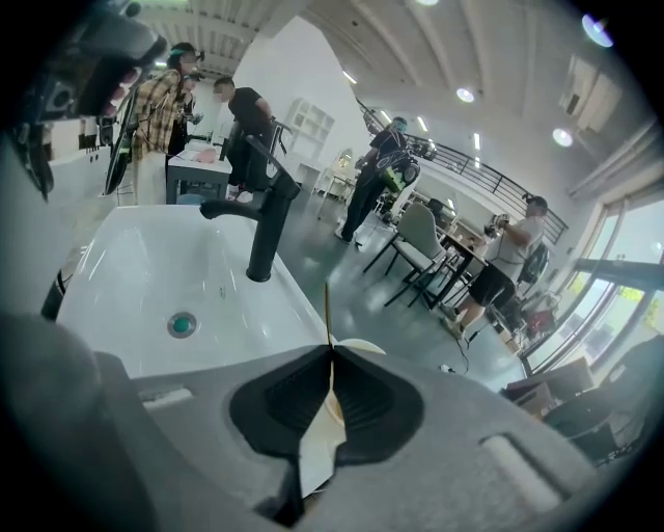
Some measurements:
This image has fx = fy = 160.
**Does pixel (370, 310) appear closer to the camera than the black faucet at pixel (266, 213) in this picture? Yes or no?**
no

